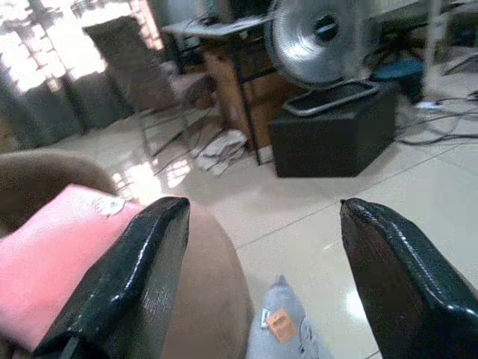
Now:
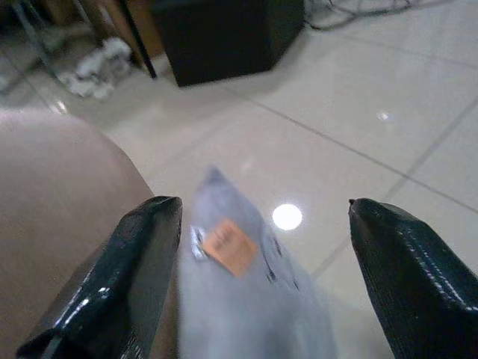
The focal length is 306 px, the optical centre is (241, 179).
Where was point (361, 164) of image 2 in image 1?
hidden
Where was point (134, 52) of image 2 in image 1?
[248, 140]
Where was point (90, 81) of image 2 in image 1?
[213, 160]
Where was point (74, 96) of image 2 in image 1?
[199, 168]
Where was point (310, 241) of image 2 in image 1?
[356, 336]
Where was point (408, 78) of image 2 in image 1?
out of view
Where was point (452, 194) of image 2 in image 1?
out of view
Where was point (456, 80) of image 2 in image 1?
out of view
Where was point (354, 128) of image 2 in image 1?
hidden
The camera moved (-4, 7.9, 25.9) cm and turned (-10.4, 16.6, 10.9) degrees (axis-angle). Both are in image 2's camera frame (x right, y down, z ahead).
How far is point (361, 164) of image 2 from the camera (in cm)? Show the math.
In image 1: hidden, so can't triangulate
Depth by eye ≈ 79.3 cm
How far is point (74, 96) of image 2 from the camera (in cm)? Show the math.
In image 1: (199, 168)
Lens distortion: small
Corrected for the turn = (199, 168) rotated by (10.4, -16.6, -10.9) degrees = (93, 126)
Shift in y = 126 − 96 = 30 px
Pixels from centre = 126 − 179 = -53 px
Depth = (focal length × move down − pixels from centre × move ahead) / shift = (306 × 7.9 − (-53) × 25.9) / 30 = (2417.4 − (-1372.7)) / 30 = 3790.1 / 30 = 126.3 cm
